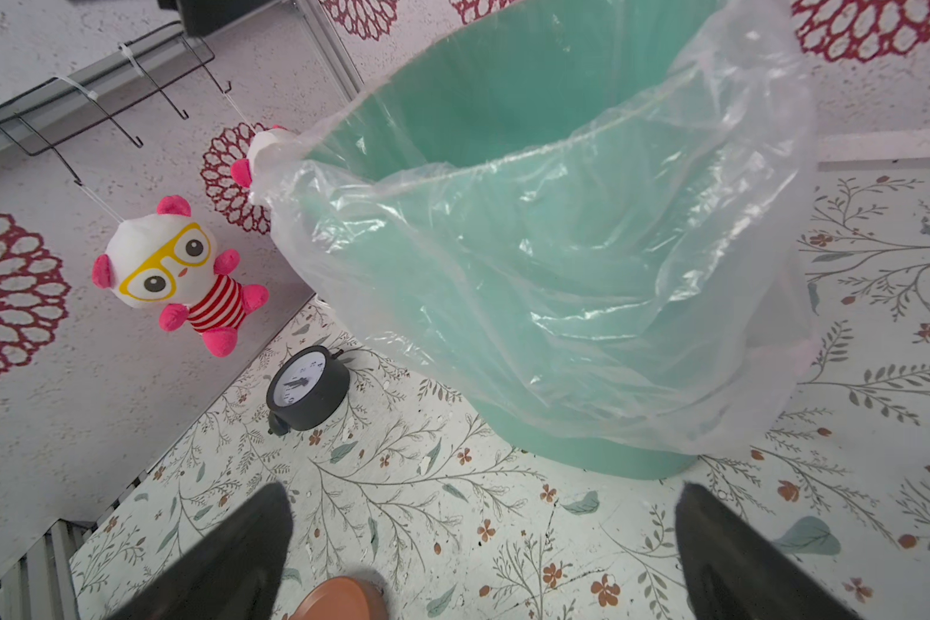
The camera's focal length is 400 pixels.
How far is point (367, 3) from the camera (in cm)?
63.4
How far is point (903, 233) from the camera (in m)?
0.332
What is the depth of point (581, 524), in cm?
28.4
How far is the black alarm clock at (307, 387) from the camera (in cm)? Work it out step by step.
Actual size ≈ 9.9 cm
Edges: (266, 397), (349, 379)
Size in pixels = √((349 − 266)² + (397 − 379)²) = 85 px
Distance from the camera = focal length × actual size / size in pixels = 400 × 9.9 / 85 = 46.6 cm
